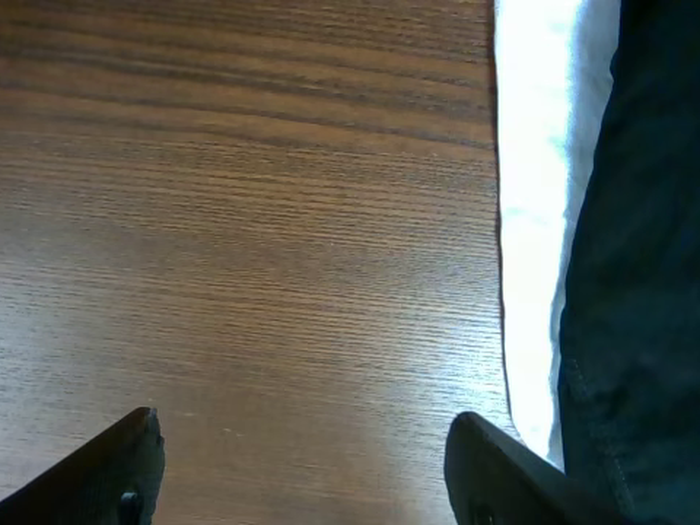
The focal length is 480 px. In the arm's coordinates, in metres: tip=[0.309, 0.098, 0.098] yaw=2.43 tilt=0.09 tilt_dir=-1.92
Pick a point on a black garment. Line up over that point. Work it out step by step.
Black garment: at (668, 312)
Going straight down, the gripper lands at: (313, 257)
Error right in the image ≈ 0.136 m
Error up in the image ≈ -0.014 m
Image right, in the arm's axes = (cos(yaw), sin(yaw)) = (cos(2.43), sin(2.43)) = (-0.757, 0.653)
Image up, in the arm's axes = (-sin(yaw), cos(yaw)) = (-0.653, -0.757)
Move = error right × image right + error up × image up = 0.136 × (-0.757, 0.653) + (-0.014) × (-0.653, -0.757) = (-0.094, 0.099) m
New position = tip + move = (0.309, 0.098) + (-0.094, 0.099) = (0.215, 0.197) m
Distance to move = √((-0.094)² + 0.099²) = 0.137 m
Already lined up (within 0.02 m)? 0.137 ≥ 0.02, so no
